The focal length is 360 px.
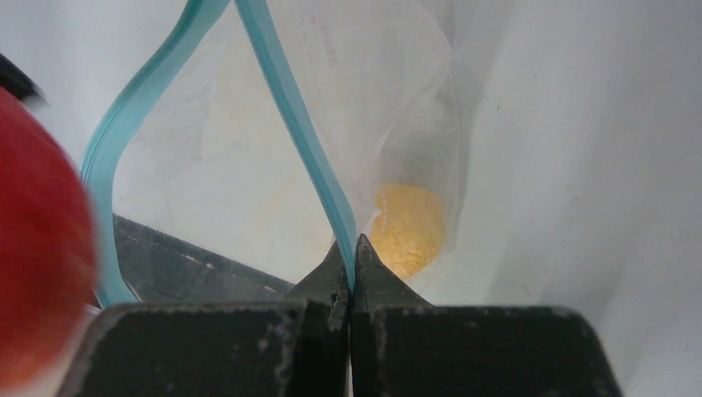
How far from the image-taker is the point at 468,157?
32.5cm

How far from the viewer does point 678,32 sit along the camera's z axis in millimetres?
272

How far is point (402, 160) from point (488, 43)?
12.4 cm

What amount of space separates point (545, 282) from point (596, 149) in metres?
0.12

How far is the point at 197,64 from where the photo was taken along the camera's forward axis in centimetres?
37.4

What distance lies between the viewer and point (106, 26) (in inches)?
15.46

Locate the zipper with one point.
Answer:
(290, 108)

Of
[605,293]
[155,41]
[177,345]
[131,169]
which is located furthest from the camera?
[131,169]

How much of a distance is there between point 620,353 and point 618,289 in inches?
2.41

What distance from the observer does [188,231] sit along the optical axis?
414 mm

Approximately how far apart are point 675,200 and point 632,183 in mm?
35

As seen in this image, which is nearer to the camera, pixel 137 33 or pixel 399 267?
pixel 399 267

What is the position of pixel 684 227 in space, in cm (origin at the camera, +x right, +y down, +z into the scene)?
(27.2, 2.3, 29.1)

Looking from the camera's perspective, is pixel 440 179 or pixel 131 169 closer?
pixel 440 179

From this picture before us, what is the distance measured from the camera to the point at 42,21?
0.41 m

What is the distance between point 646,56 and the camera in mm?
279

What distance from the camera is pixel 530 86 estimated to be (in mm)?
303

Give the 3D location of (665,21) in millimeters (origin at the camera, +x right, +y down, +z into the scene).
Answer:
(241, -138, 273)
